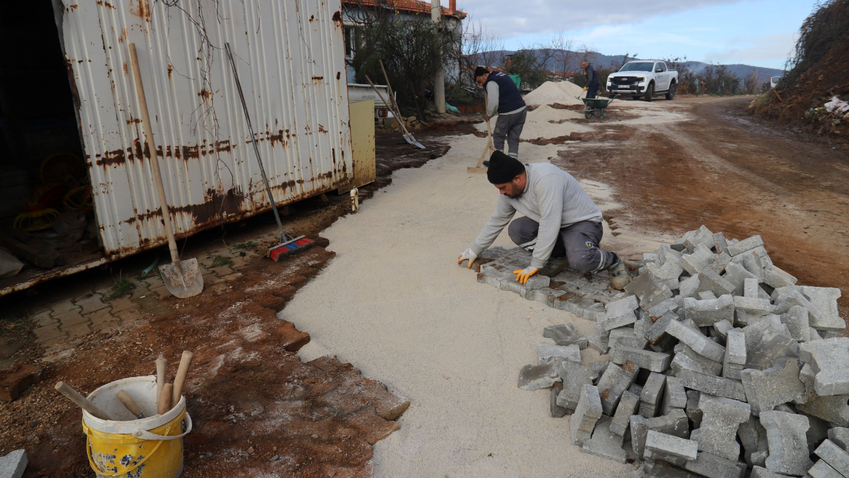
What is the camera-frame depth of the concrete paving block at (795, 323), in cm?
299.2
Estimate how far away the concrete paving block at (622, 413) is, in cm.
267.2
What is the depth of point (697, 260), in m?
3.94
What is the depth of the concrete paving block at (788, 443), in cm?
235.5
